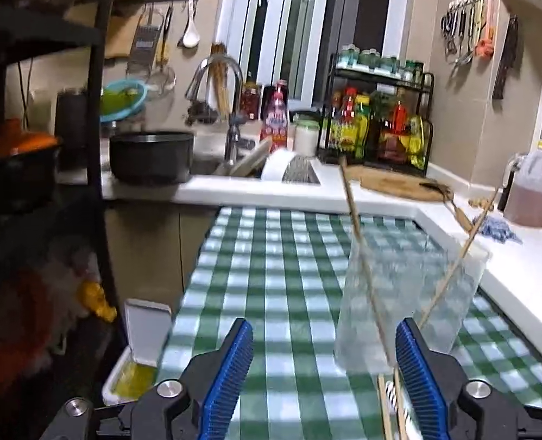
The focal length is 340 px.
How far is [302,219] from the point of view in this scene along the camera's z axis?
784 millimetres

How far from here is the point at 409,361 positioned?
9.0cm

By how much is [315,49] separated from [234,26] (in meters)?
0.37

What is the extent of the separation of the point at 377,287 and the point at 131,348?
0.90 m

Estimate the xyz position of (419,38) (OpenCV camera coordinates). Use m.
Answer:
(0.592, -0.788, 1.164)

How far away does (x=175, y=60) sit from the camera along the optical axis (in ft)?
3.98

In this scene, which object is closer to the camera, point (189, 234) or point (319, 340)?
point (319, 340)

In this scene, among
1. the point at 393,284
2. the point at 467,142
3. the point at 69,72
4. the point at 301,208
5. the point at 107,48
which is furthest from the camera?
the point at 107,48

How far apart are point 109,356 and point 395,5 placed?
168.9 centimetres

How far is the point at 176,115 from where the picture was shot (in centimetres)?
129.2

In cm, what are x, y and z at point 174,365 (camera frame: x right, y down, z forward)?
(-11.1, 15.6, 33.2)

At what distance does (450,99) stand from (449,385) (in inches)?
47.59

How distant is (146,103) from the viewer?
1.26 m

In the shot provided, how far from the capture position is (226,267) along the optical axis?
1.798 feet

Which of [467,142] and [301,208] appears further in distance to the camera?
[467,142]

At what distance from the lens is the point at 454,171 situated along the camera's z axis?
0.99 metres

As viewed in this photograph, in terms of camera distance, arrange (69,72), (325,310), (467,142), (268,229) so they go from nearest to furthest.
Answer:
1. (325,310)
2. (268,229)
3. (467,142)
4. (69,72)

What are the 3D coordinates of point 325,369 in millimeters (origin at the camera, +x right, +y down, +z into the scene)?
(57, 167, 344)

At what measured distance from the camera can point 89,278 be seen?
837 mm

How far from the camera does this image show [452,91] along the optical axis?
100.2 cm

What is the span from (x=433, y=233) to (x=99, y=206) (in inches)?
32.32

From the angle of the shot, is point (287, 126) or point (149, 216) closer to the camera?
point (149, 216)

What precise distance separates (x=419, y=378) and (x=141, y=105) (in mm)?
1277
